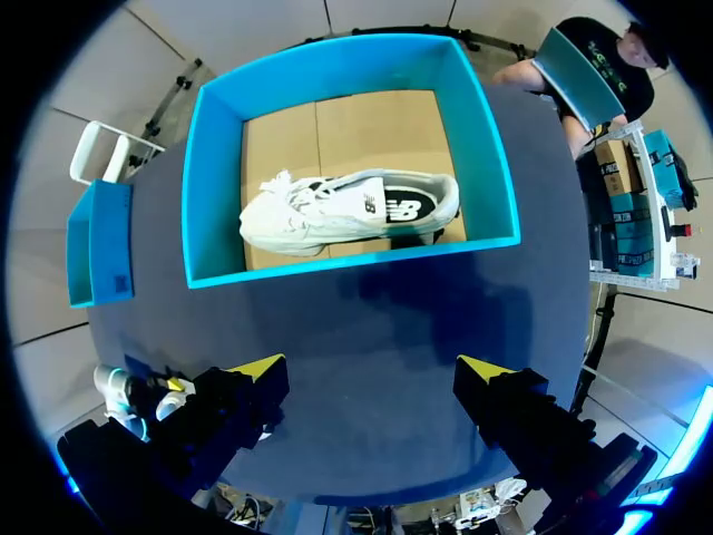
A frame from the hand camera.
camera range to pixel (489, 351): 14.0 inches
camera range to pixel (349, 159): 13.1 inches
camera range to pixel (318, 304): 13.9 inches
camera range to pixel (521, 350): 14.0 inches
